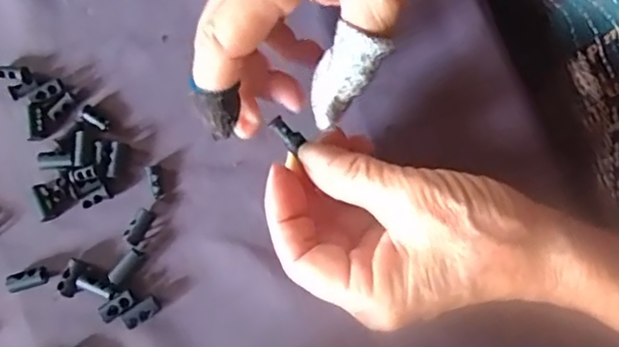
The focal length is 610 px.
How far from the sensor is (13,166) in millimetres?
312

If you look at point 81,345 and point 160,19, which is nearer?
point 81,345

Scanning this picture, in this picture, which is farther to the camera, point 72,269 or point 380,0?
point 72,269

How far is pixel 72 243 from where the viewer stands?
0.307m

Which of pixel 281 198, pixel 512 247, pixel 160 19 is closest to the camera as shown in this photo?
pixel 512 247

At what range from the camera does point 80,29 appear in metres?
0.325

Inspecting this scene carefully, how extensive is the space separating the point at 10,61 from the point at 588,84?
30.3 cm

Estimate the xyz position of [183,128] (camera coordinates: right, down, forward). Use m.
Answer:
(-0.066, -0.024, 0.315)

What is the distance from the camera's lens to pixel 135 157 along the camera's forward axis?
1.020ft

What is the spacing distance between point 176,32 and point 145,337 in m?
0.160

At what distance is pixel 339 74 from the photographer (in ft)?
0.804

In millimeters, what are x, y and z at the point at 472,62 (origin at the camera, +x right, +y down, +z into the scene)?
(84, -57, 311)

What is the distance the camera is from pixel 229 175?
31.0 centimetres

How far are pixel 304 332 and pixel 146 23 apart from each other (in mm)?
182

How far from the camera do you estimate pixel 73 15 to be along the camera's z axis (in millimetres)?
328

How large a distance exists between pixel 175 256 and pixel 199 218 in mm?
22

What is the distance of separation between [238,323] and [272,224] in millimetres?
67

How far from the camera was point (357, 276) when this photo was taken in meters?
0.244

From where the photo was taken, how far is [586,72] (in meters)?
0.311

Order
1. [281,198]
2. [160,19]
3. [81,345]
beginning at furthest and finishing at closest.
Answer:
1. [160,19]
2. [81,345]
3. [281,198]

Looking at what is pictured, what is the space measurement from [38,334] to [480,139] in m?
0.240

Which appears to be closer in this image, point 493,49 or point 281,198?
point 281,198

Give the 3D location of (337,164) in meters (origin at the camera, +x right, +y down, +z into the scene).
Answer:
(0.012, -0.004, 0.254)
